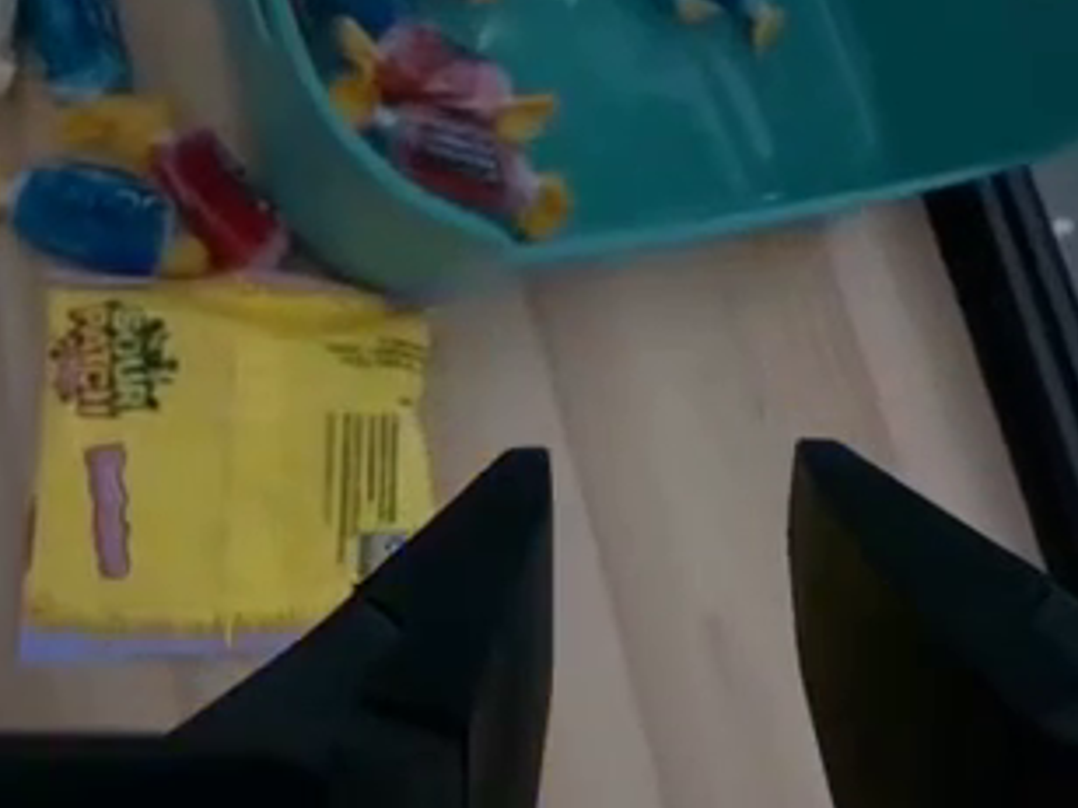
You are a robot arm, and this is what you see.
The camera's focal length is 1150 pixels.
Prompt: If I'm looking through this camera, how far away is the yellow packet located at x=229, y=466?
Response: Somewhere near 8.8 inches.

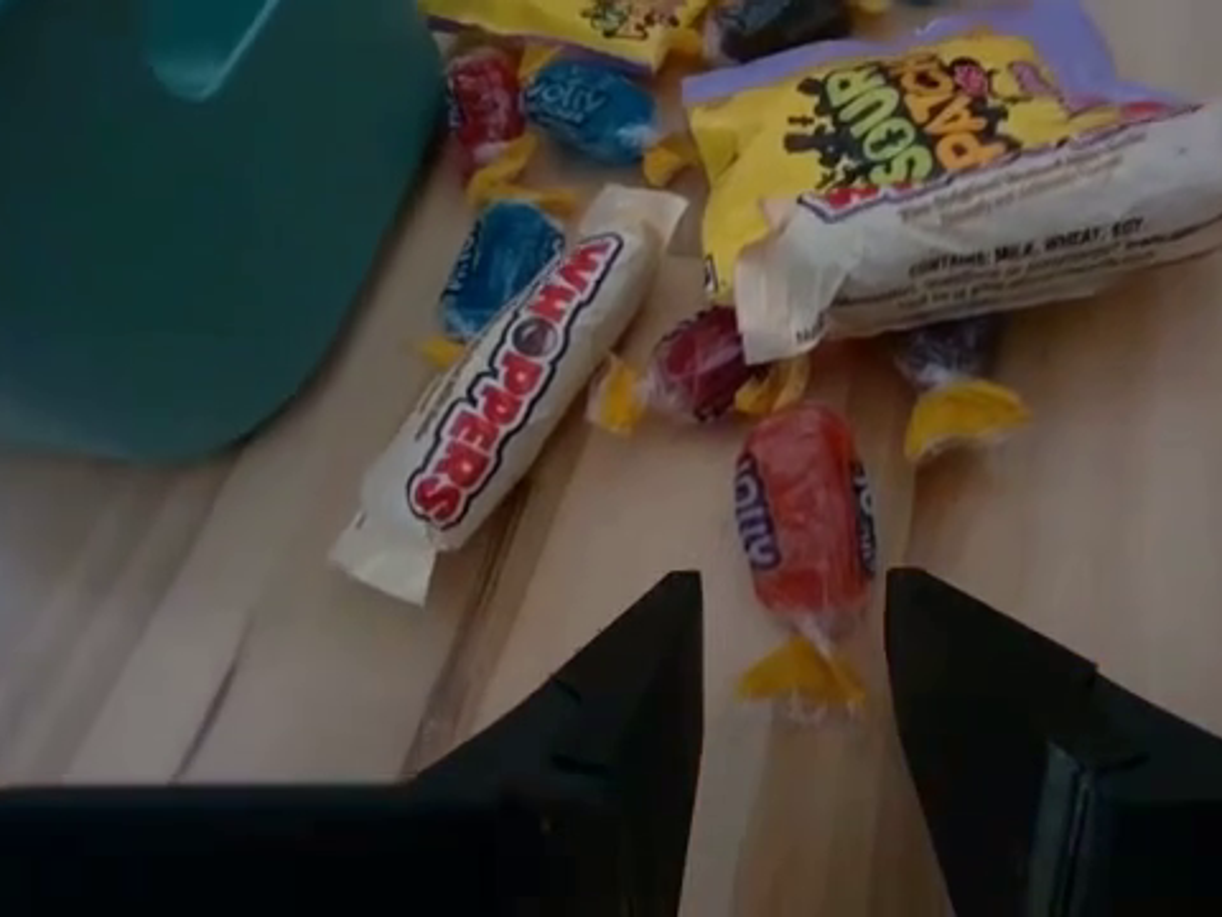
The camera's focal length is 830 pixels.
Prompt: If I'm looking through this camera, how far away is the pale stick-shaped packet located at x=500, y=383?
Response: Somewhere near 5.2 inches.

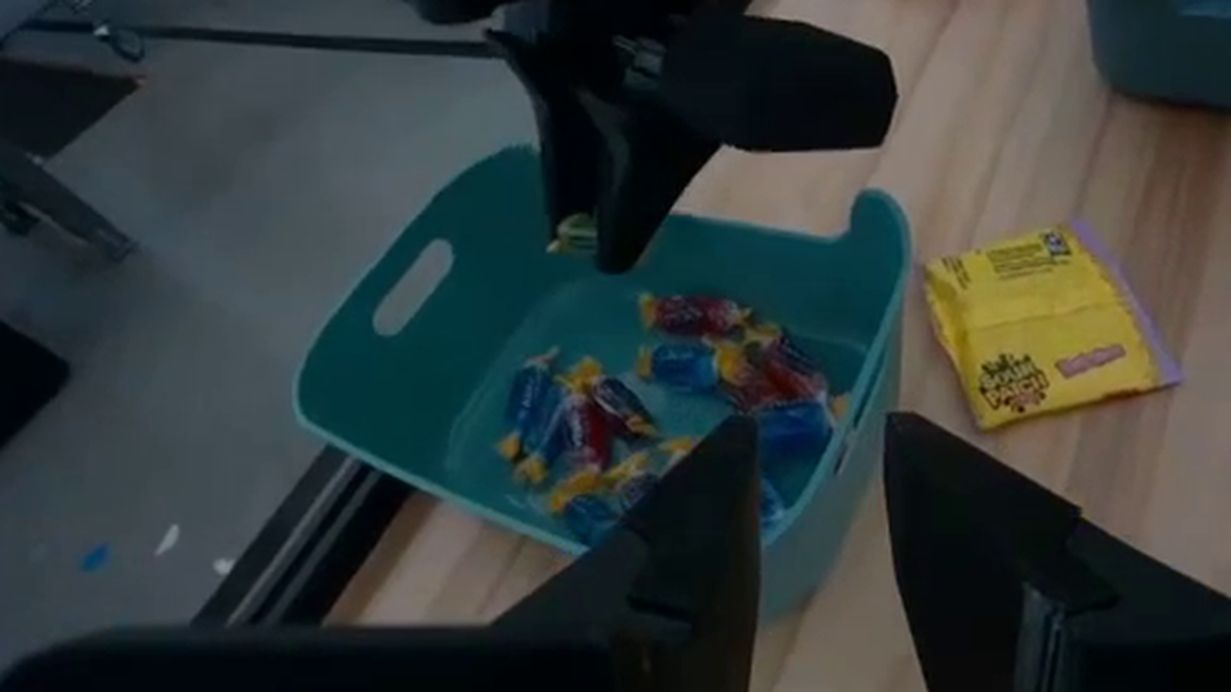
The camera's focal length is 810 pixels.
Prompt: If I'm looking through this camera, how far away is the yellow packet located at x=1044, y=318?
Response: Somewhere near 11.8 inches.

